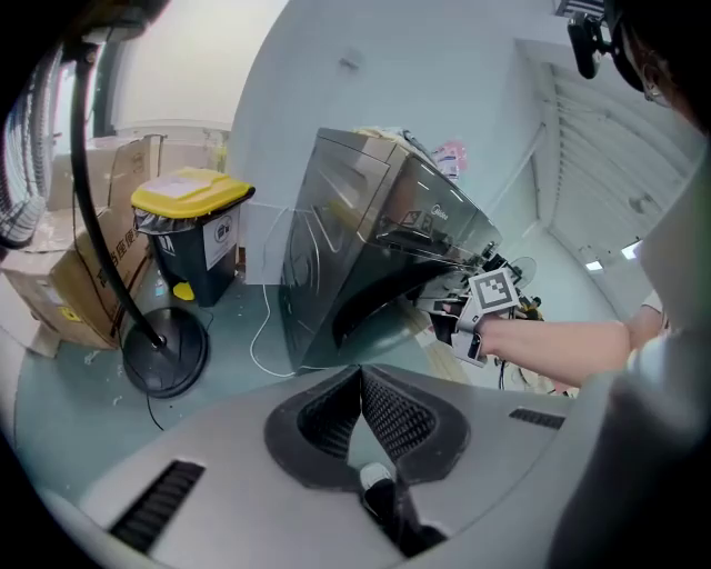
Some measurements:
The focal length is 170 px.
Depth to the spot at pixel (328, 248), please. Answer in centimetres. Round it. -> 34 cm
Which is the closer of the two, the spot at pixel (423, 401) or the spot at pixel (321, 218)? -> The spot at pixel (423, 401)
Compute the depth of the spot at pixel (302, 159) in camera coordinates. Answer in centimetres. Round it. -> 61 cm
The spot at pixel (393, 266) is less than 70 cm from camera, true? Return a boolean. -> True
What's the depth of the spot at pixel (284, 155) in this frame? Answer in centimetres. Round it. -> 59 cm
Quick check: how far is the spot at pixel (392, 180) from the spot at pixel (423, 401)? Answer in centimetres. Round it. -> 22 cm
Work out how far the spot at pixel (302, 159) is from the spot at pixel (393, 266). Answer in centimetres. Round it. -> 66 cm
